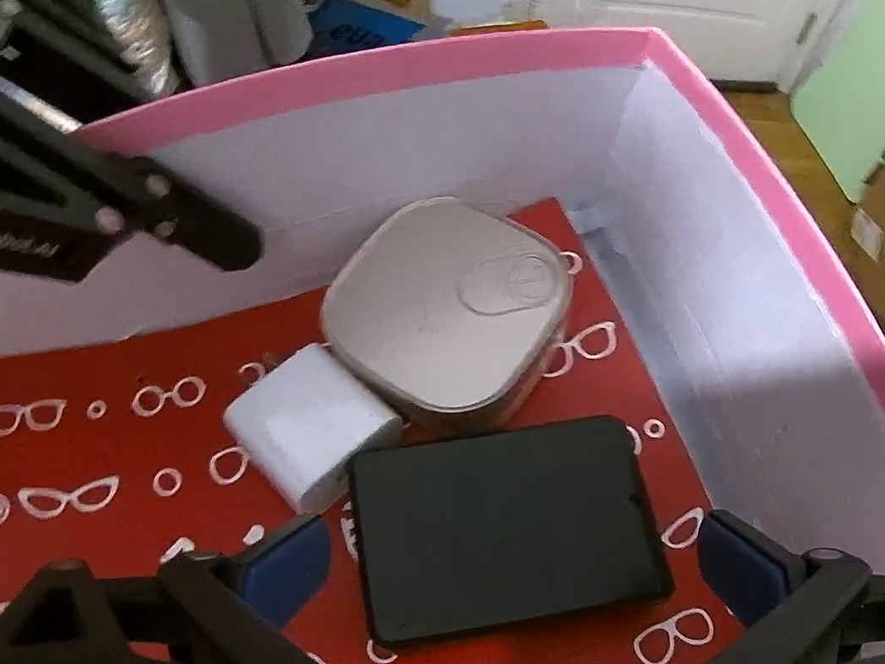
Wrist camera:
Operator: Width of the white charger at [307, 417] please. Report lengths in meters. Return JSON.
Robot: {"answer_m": 0.041}
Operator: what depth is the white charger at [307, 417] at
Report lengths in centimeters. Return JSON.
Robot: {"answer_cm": 18.4}
